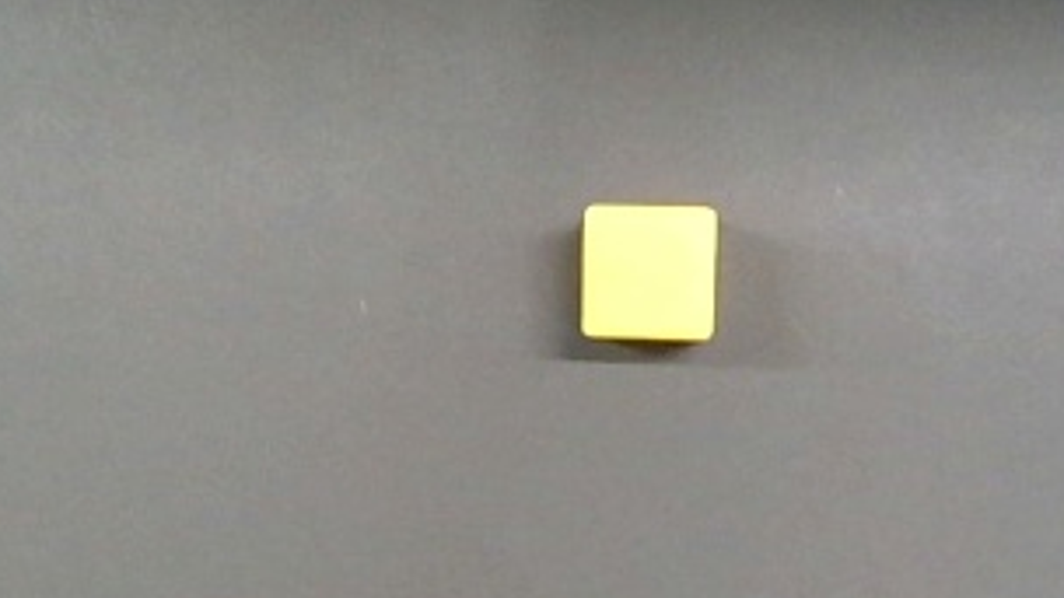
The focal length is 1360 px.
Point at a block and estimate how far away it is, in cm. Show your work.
Location: (645, 253)
Edges: (582, 272), (715, 272)
Apparent size = 715 − 582 = 133 px
Actual size ≈ 5.1 cm
Distance from the camera = focal length × actual size ÷ apparent size = 1360 × 5.1 ÷ 133 = 52.2 cm
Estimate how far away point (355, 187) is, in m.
0.564
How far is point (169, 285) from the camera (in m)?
0.571
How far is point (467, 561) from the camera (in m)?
0.583
